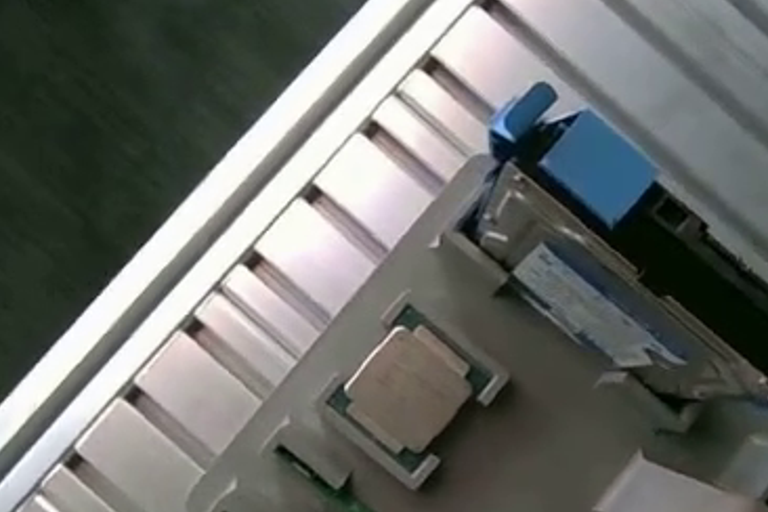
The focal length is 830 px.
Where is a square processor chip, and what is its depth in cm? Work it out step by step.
Pixel: (410, 387)
Edge pixels: (372, 435), (442, 347)
Apparent size = √((442 − 372)² + (435 − 347)²) = 112 px
Real size ≈ 4.8 cm
Depth = focal length × real size ÷ apparent size = 830 × 4.8 ÷ 112 = 35.6 cm
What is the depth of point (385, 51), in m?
0.38
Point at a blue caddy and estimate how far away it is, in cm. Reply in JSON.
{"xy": [603, 171], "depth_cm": 21.4}
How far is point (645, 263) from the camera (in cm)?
21.9
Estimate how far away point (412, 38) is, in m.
0.38
